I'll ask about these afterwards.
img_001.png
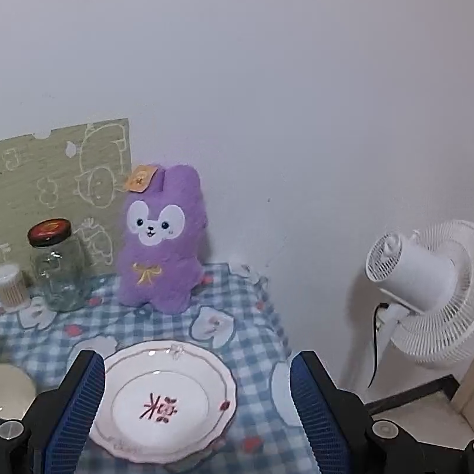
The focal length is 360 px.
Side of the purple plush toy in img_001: left.
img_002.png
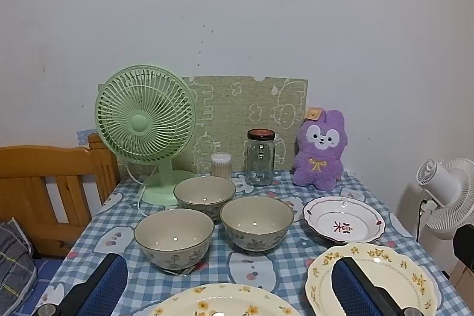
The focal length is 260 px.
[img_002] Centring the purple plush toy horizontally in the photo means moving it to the left.
